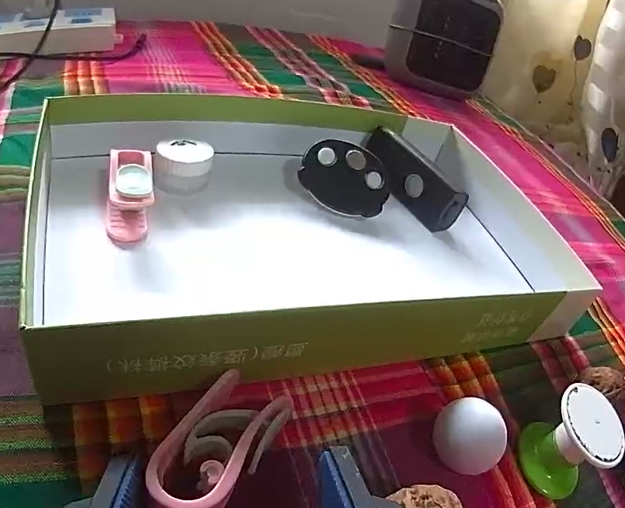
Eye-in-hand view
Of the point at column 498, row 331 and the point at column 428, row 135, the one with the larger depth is the point at column 428, row 135.
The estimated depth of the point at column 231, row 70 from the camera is 37 centimetres.
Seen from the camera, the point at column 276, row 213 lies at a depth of 22 centimetres.
